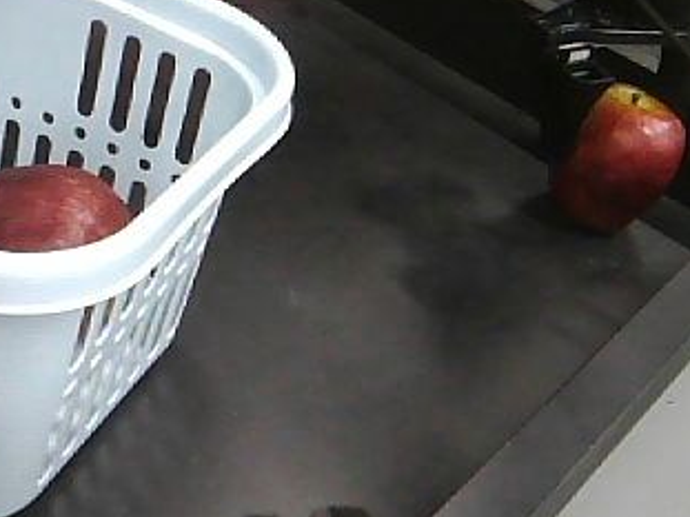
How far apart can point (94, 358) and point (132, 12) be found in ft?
0.480

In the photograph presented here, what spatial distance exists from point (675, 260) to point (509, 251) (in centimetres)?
11.4

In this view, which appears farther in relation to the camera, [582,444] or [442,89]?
[442,89]

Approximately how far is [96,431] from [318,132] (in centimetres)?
29.3

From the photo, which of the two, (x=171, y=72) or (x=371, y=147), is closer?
(x=171, y=72)

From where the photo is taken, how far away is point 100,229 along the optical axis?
1.452 feet

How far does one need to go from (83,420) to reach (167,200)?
4.69 inches

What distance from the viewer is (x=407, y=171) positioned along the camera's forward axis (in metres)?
0.686

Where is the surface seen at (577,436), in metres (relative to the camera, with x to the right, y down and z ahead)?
(0.092, 0.070, 0.437)

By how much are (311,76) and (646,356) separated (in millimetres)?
341

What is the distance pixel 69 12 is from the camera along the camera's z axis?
0.454m

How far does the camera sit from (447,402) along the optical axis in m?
0.537

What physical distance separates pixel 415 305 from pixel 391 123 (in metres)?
0.178

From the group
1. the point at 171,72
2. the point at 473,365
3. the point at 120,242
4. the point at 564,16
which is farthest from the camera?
the point at 564,16

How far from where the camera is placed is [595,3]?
25.44 inches

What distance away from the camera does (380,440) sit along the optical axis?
504 millimetres

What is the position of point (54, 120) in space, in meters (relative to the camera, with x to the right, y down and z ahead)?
(-0.128, -0.060, 0.485)

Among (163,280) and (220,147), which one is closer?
(220,147)

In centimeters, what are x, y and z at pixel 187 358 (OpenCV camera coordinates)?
(-7.3, 4.7, 50.8)

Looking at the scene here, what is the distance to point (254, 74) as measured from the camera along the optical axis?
431 millimetres

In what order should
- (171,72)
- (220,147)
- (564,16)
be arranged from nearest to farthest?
(220,147)
(171,72)
(564,16)

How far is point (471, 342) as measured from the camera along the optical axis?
1.887 ft

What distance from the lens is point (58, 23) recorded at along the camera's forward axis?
1.505 feet
